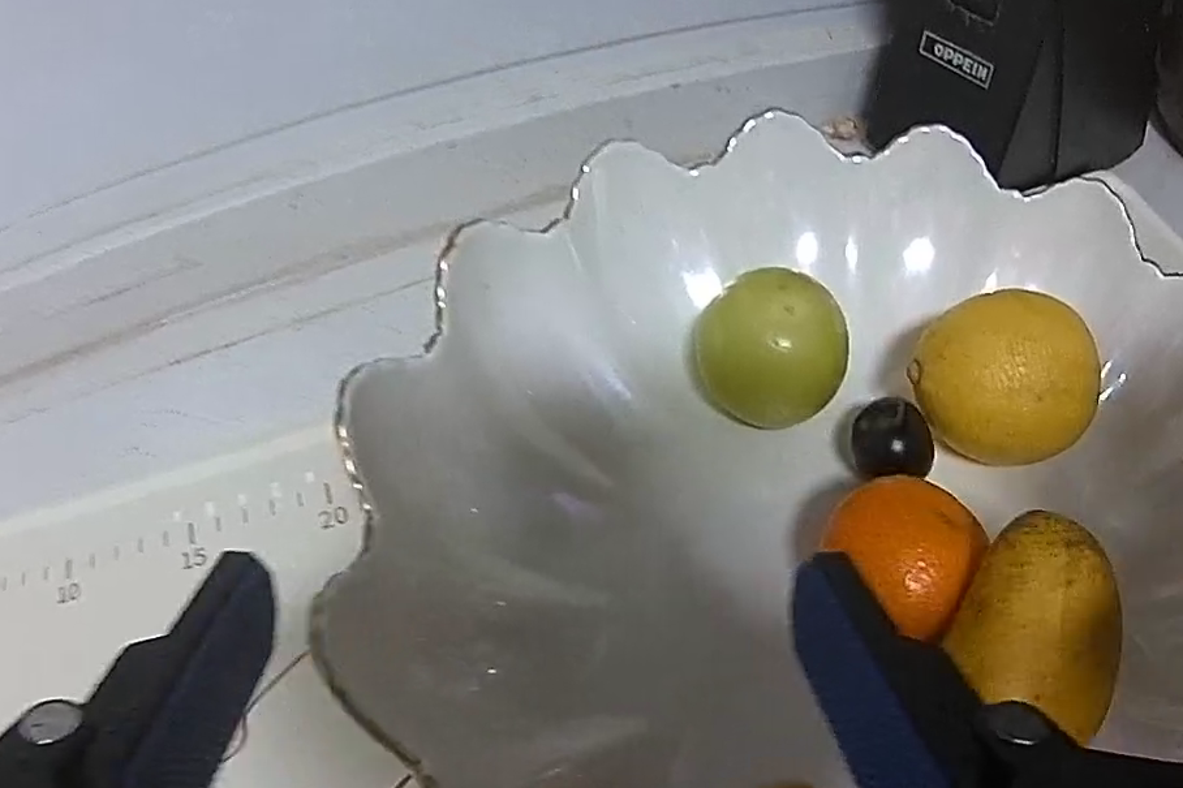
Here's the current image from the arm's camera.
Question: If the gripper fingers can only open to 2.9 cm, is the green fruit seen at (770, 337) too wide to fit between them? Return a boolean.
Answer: True

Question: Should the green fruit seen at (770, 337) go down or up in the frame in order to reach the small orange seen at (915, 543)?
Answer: down

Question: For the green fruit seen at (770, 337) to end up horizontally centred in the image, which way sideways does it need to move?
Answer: left

